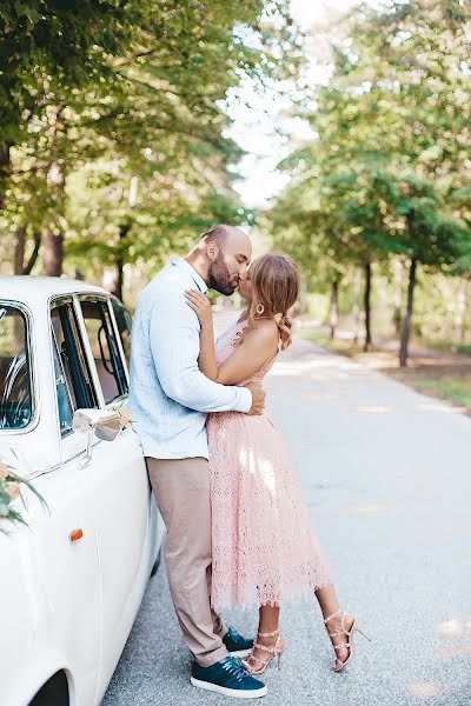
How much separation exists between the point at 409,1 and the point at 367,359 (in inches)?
696

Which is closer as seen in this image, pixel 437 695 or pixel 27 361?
pixel 27 361

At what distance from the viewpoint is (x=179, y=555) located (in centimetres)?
371

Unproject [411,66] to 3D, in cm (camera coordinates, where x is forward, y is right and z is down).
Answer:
(1060, 215, -350)

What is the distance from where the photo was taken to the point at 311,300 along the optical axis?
203 feet

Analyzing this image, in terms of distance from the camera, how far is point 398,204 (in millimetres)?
19734

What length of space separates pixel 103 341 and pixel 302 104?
28.5 ft

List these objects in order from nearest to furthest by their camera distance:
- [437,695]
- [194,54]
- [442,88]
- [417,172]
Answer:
[437,695]
[194,54]
[442,88]
[417,172]

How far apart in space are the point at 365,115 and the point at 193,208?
4.30m

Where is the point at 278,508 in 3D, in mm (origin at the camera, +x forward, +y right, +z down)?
(3799, 188, 683)

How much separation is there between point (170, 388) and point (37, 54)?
362 centimetres

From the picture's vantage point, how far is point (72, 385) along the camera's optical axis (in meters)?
3.50

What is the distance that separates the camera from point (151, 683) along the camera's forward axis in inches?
152

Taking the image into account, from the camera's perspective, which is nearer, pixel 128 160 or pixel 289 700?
pixel 289 700

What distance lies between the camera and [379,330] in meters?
44.2

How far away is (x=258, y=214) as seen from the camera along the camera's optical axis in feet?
65.4

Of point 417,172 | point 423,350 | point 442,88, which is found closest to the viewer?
point 442,88

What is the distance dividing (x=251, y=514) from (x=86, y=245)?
15278 millimetres

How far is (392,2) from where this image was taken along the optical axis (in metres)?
8.86

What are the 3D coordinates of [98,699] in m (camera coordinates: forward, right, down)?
(3.02, -0.48, 1.20)

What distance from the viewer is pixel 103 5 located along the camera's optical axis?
239 inches

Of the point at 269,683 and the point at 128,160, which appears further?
the point at 128,160

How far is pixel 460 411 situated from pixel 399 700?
10.6 meters
